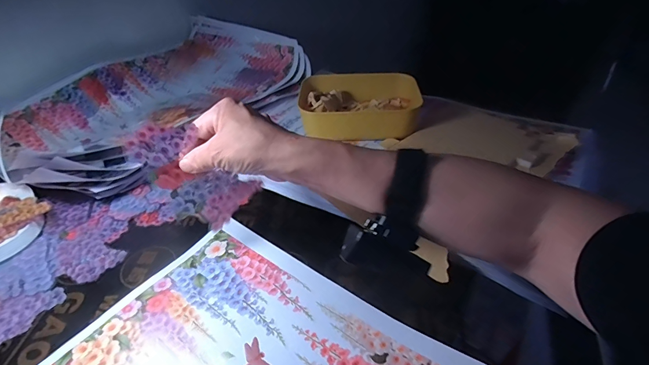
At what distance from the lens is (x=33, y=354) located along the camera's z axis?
1.177ft

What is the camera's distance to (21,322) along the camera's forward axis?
0.384 metres

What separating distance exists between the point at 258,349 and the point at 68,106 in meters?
0.571

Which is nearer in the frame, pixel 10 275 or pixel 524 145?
pixel 10 275

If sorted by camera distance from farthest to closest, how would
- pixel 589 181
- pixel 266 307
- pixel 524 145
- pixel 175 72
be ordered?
1. pixel 175 72
2. pixel 589 181
3. pixel 524 145
4. pixel 266 307

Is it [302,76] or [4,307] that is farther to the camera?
[302,76]

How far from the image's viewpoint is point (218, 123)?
0.327m

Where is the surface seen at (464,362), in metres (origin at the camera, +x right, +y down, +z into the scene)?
(0.126, 0.163, 0.331)

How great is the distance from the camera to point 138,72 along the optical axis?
0.742 m

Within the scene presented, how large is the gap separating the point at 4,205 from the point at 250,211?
0.325 meters

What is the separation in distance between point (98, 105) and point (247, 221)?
406 millimetres

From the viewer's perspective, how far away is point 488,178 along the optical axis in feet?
0.909

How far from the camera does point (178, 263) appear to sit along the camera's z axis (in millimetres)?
438

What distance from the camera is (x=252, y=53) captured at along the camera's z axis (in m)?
0.744

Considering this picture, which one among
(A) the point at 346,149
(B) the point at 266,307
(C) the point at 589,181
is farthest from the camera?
(C) the point at 589,181

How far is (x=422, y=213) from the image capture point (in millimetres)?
293

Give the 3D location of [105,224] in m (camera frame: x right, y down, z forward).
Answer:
(-0.294, 0.057, 0.493)

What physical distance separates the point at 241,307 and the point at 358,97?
0.412 metres

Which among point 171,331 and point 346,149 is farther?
point 171,331

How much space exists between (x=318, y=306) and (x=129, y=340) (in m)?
0.191

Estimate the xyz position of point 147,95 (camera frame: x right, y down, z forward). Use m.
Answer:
(-0.343, -0.169, 0.709)

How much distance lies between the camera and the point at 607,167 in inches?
23.23

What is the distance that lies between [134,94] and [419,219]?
2.077 feet
